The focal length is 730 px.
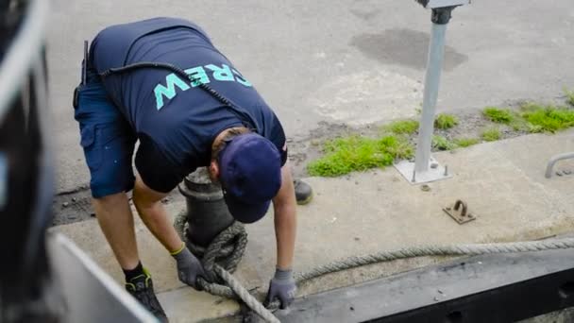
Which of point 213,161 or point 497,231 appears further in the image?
point 497,231

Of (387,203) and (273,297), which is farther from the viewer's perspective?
(387,203)

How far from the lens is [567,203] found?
3.85 meters

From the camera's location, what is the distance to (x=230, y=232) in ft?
10.7

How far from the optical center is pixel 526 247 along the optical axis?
11.3 ft

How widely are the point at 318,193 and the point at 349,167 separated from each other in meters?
0.31

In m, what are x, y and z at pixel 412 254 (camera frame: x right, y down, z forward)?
(0.58, 0.43, 3.42)

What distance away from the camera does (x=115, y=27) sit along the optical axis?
3180 millimetres

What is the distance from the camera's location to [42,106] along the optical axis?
0.71 m

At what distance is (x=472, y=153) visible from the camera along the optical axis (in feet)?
14.0

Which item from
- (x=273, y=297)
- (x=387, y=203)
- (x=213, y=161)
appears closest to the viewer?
(x=213, y=161)

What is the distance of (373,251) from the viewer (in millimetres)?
3494

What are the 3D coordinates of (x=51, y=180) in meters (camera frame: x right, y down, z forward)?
(-0.22, 0.02, 0.68)

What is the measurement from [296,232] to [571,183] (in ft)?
5.19

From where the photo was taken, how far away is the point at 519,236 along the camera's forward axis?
365cm

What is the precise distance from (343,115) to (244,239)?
175 cm

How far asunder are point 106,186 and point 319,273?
1039mm

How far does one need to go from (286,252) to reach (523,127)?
2244mm

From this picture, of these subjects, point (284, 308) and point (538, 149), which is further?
point (538, 149)

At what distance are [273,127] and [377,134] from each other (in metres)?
1.78

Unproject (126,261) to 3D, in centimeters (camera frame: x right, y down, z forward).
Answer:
(-68, 42, 311)

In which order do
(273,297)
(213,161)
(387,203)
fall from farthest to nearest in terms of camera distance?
(387,203) > (273,297) > (213,161)

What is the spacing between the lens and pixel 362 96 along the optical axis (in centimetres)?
509
